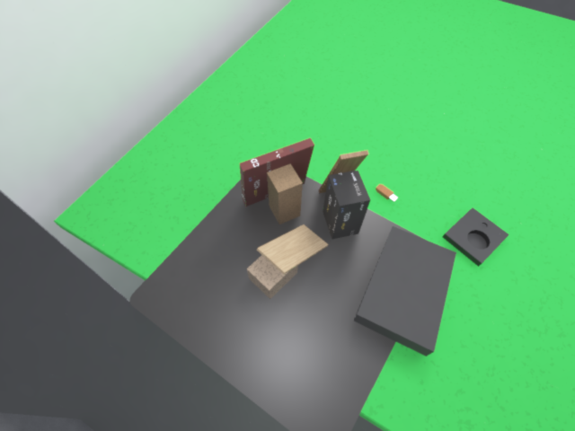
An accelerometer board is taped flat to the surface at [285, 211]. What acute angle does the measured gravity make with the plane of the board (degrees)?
0°
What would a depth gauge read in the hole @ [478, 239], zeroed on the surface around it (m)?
0.013 m
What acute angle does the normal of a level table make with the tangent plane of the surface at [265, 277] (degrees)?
90°
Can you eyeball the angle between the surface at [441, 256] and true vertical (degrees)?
80°
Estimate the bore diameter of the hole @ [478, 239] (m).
0.039 m
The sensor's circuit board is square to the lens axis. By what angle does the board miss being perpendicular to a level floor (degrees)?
58°
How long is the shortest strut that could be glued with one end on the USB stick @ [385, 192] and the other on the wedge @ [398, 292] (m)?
0.053 m
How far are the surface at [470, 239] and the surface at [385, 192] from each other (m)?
0.174 m
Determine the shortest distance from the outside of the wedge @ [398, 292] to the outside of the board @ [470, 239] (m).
0.006 m
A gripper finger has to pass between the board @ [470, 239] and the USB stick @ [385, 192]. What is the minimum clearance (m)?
0.108 m
